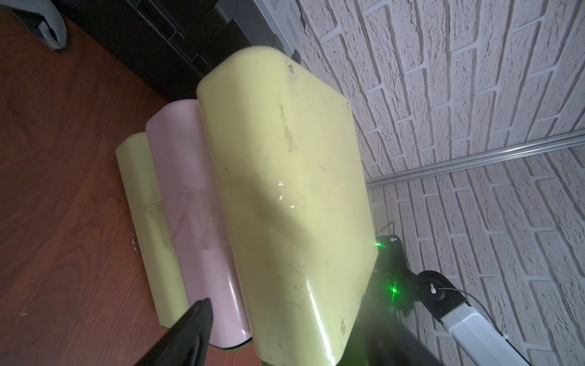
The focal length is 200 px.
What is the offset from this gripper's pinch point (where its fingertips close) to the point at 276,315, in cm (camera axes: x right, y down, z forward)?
(-0.8, 3.0, 4.1)

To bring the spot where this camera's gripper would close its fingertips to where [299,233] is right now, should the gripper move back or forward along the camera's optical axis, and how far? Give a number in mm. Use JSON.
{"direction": "forward", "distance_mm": 34}

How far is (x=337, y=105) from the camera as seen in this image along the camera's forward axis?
0.699 ft

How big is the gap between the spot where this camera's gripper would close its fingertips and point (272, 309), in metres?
0.051

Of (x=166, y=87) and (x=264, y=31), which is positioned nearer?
(x=264, y=31)

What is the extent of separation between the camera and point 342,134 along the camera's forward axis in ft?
0.709

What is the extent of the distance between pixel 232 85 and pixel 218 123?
0.082ft

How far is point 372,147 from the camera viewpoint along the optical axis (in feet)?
2.376

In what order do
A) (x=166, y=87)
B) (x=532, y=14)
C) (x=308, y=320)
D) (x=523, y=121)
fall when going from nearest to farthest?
1. (x=308, y=320)
2. (x=166, y=87)
3. (x=532, y=14)
4. (x=523, y=121)

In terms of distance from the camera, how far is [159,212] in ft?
0.662

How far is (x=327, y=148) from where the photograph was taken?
0.568 feet

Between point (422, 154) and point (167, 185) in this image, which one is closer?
point (167, 185)

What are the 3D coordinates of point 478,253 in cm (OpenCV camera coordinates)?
(56.4, 18.7, 60.7)

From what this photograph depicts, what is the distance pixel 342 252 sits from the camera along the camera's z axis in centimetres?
16.6

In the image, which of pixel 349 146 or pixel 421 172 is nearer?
pixel 349 146

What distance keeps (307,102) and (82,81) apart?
0.268 m

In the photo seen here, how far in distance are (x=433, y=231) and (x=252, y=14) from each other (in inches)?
30.68

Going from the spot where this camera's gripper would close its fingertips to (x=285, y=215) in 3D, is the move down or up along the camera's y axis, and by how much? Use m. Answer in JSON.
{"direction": "up", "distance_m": 0.033}

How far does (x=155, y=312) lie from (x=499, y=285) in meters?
0.808

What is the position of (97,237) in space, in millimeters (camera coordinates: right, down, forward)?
(-204, 51, 218)

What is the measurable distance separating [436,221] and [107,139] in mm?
869

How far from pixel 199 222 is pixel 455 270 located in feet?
2.530

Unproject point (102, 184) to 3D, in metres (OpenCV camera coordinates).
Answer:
(-0.210, -0.002, 0.231)

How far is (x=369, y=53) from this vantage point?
47.2 centimetres

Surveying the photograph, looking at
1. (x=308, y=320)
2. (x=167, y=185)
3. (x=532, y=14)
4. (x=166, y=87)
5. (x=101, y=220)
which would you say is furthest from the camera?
(x=532, y=14)

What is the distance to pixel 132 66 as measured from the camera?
0.272 meters

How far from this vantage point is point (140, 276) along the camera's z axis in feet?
0.794
